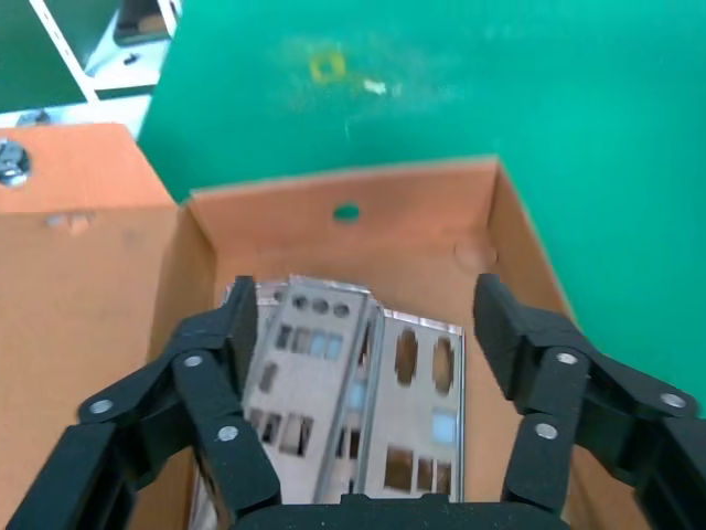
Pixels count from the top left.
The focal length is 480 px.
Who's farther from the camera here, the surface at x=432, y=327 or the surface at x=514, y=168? The surface at x=514, y=168.
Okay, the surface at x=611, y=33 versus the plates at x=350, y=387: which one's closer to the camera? The plates at x=350, y=387.
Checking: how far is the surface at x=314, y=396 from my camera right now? 21.5 cm.
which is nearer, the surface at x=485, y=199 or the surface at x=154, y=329 The surface at x=154, y=329.
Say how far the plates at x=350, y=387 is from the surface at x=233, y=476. 14.4 cm.
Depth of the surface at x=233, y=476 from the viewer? 7.9 cm.
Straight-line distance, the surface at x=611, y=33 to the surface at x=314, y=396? 41.3 cm.
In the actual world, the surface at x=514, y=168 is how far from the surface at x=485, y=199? 6.5 cm.
